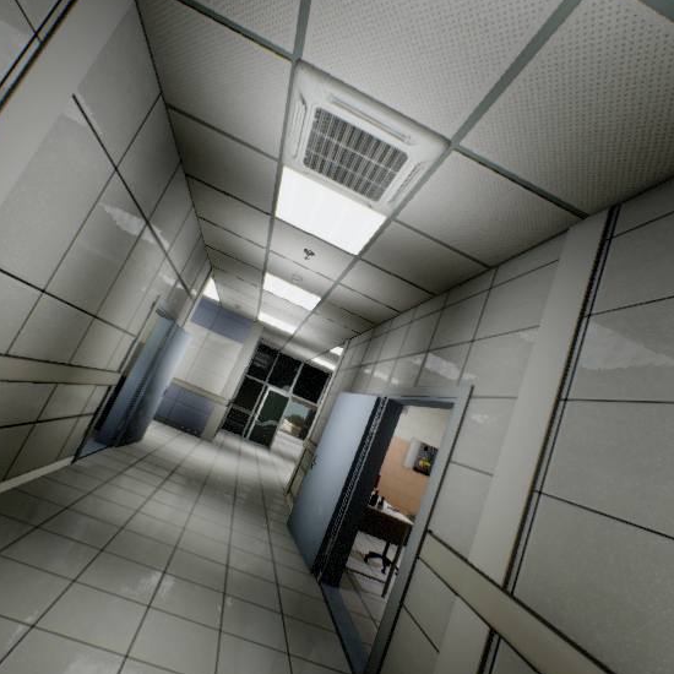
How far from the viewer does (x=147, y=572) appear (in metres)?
2.89

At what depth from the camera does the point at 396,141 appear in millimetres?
2399

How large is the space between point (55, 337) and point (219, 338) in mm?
7319

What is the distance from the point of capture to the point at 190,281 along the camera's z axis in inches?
240

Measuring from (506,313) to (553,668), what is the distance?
2082 millimetres

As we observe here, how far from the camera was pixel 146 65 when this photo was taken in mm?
2589

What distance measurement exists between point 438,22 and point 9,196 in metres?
2.22

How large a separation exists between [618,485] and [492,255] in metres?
2.08

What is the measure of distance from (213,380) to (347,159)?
8338 millimetres

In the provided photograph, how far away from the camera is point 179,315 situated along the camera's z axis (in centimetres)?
634

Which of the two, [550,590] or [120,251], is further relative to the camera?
[120,251]

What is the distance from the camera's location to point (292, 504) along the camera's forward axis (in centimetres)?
660

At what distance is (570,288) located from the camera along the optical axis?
7.73 feet

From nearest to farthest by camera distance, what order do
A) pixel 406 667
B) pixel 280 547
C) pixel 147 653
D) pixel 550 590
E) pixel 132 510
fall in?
pixel 550 590
pixel 147 653
pixel 406 667
pixel 132 510
pixel 280 547

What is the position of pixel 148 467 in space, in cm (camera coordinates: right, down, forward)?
(-270, 187, 550)

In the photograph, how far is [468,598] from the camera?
79.4 inches

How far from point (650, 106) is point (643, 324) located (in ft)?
3.09

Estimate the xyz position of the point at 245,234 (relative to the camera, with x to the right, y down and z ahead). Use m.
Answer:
(-1.16, -1.29, 4.89)

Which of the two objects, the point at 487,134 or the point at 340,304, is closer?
the point at 487,134

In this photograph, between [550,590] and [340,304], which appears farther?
[340,304]

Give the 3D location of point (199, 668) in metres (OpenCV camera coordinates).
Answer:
(-0.78, 1.88, 2.18)

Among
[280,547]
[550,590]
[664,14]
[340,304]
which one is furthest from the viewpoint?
[340,304]

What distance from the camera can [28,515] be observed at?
2953 millimetres
